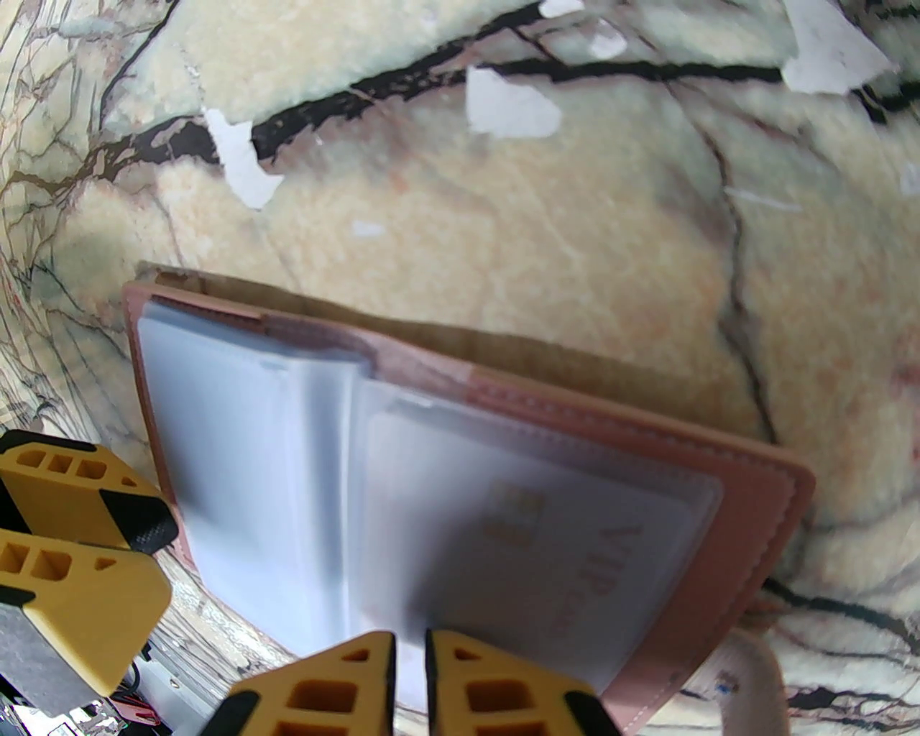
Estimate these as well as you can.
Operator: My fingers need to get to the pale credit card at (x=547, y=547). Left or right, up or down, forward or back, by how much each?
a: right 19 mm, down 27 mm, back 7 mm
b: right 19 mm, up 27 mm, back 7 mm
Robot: b
